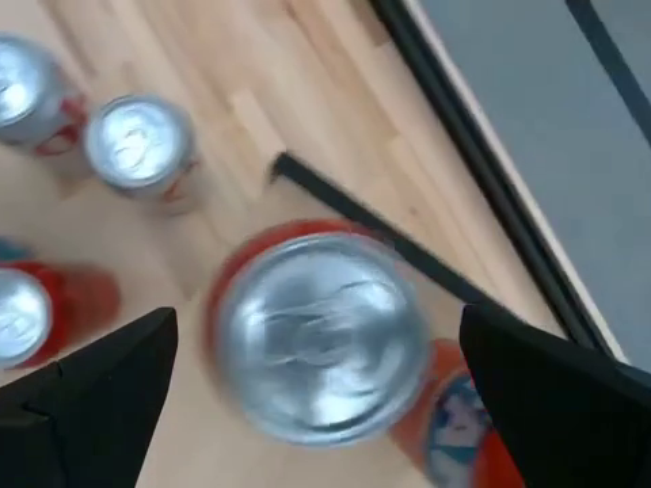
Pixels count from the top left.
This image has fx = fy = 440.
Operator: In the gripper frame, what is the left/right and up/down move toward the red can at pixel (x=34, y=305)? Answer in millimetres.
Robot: left 149 mm; down 61 mm
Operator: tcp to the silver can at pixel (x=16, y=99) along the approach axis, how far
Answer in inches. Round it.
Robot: 7 in
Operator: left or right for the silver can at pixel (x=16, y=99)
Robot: left
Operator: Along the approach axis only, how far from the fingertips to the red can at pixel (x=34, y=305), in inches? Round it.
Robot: 5 in
